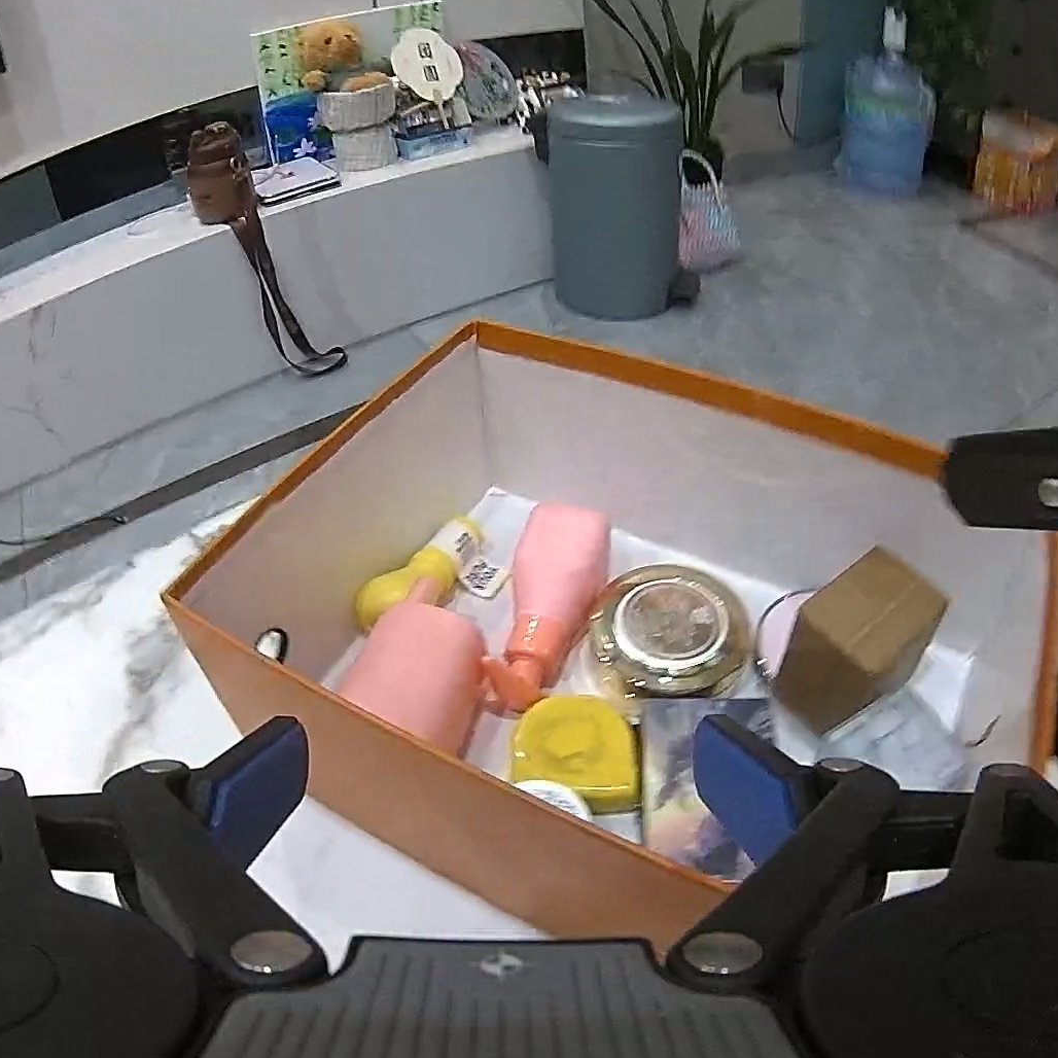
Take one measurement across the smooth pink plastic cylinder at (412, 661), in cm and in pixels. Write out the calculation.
Real size ≈ 5.5 cm
Opposite edges: (366, 636), (482, 700)
Size in pixels = sqrt((482 - 366)^2 + (700 - 636)^2) = 132 px
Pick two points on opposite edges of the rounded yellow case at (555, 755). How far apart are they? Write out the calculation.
Real size ≈ 5.3 cm
Opposite edges: (509, 755), (638, 755)
Size in pixels = 638 - 509 = 129 px
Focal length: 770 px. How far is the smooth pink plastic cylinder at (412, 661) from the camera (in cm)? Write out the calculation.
Distance from the camera = focal length * real size / size in pixels = 770 * 5.5 / 132 = 32.1 cm
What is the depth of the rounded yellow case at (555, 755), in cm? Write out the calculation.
Distance from the camera = focal length * real size / size in pixels = 770 * 5.3 / 129 = 31.6 cm
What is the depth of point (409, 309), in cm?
140.0
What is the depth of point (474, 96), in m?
1.351
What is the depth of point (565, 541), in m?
0.358
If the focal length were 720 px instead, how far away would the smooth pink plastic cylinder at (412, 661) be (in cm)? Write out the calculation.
Distance from the camera = focal length * real size / size in pixels = 720 * 5.5 / 132 = 30.0 cm
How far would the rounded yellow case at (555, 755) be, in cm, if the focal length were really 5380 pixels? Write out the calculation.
Distance from the camera = focal length * real size / size in pixels = 5380 * 5.3 / 129 = 221.0 cm
